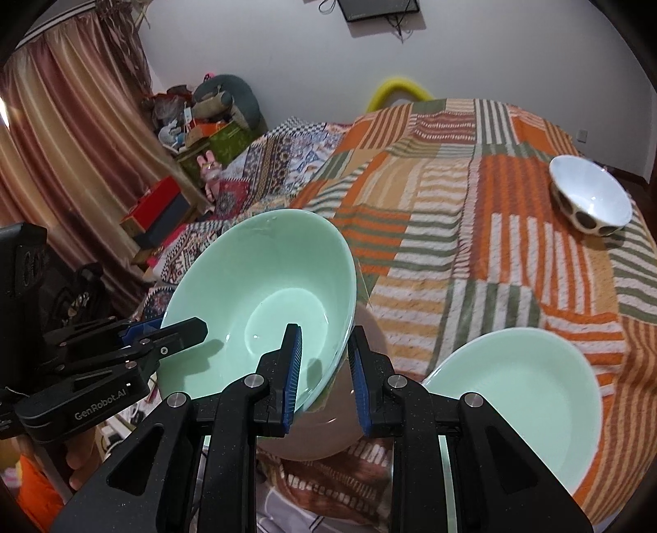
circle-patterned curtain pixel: Not in this picture.
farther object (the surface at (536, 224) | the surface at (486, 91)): The surface at (486, 91).
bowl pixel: (263, 303)
